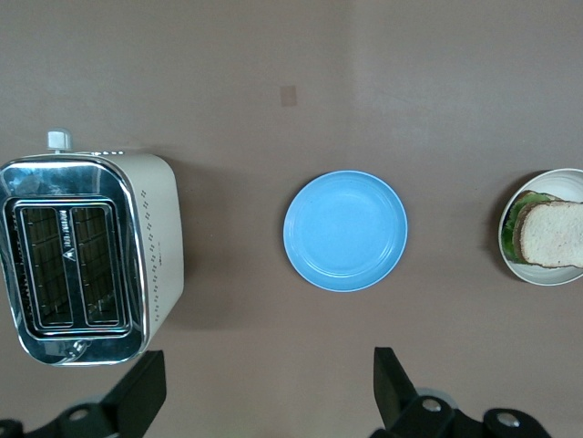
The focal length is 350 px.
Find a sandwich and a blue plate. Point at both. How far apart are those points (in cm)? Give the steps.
Sandwich: pixel (543, 224), depth ≈ 53.5 cm
Blue plate: pixel (344, 225), depth ≈ 57.3 cm
Gap in the image plane ≈ 29.9 cm
Depth gap = 57.3 - 53.5 = 3.8 cm
Straight-line distance = √(gap in the image plane² + depth gap²) = √(29.9² + 3.8²) = 30.1 cm
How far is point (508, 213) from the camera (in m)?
0.569
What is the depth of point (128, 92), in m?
0.522
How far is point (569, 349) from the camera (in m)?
0.649
